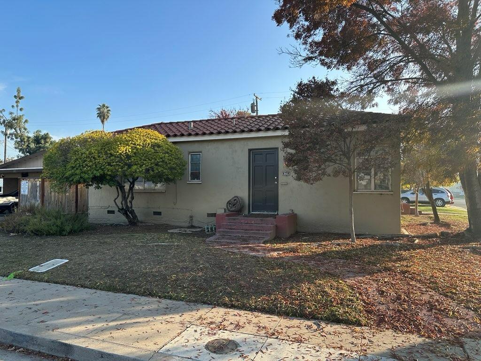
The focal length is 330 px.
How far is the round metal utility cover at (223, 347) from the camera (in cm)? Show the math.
Opposite edges: (204, 346), (239, 346)
True size: about 36.6 cm
Size in the image = 239 - 204 = 35 px
Distance from the camera = focal length * true size / size in the image = 330 * 36.6 / 35 = 345.1 cm
